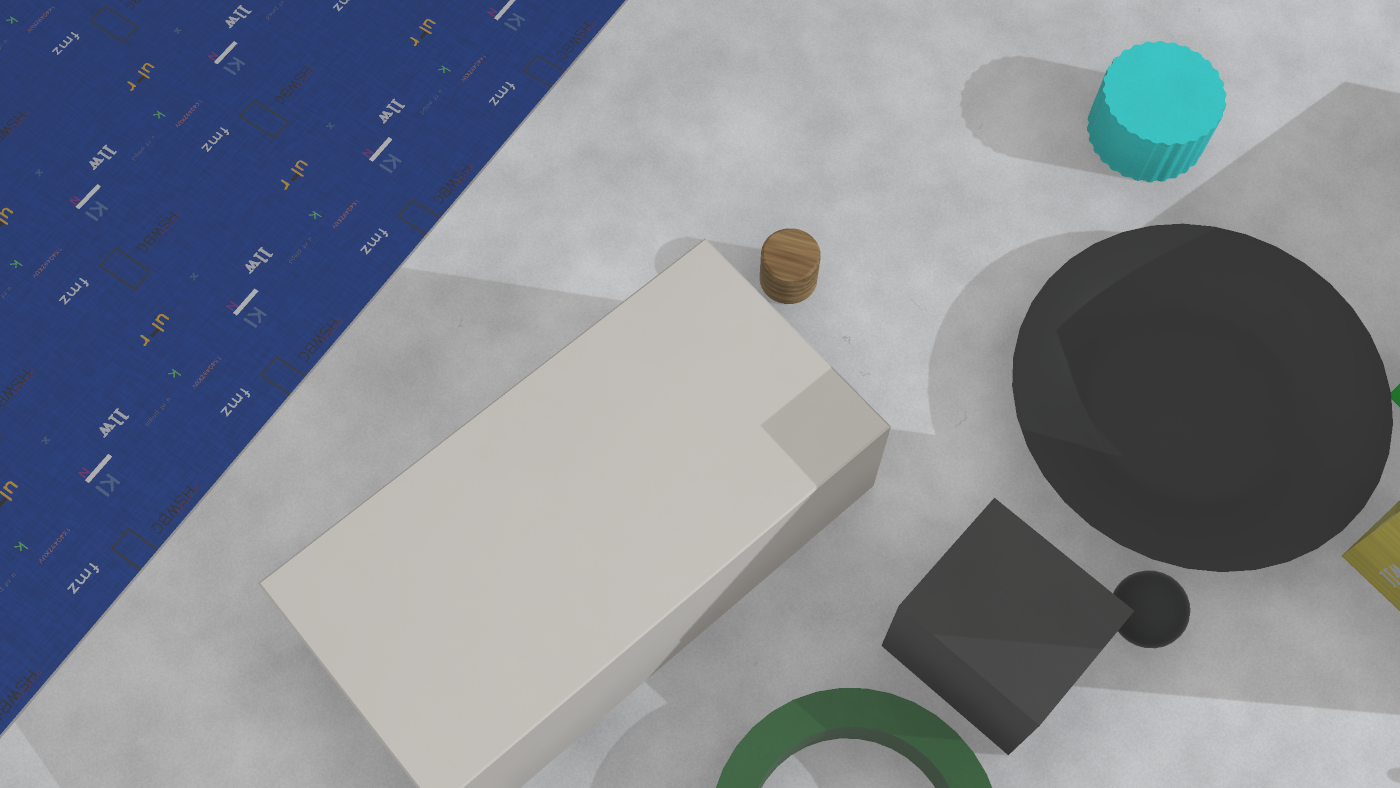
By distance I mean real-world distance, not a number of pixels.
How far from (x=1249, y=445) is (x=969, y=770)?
0.600ft

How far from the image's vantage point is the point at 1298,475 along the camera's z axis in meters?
0.614

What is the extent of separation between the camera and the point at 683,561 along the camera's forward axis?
54.1 centimetres

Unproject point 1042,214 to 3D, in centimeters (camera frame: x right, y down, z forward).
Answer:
(14.9, -7.8, 67.0)

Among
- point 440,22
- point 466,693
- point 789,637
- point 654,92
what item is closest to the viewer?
point 466,693

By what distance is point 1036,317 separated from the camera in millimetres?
632

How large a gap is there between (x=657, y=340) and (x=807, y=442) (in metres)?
0.068

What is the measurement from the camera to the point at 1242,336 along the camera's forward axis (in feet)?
2.107

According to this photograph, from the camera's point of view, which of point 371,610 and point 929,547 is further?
point 929,547

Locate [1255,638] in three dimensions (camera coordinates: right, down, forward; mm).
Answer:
(215, 95, 597)

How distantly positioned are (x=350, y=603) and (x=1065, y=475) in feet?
0.910

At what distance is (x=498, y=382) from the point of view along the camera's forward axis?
25.23 inches

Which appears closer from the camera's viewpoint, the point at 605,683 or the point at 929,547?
the point at 605,683

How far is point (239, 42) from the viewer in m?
1.624

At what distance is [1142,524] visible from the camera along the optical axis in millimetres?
601

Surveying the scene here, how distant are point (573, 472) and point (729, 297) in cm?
9.0

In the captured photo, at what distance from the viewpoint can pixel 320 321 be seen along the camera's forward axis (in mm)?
1499

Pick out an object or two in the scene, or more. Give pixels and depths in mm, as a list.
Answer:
- cylinder (789, 266): 634 mm
- ball (1153, 609): 573 mm
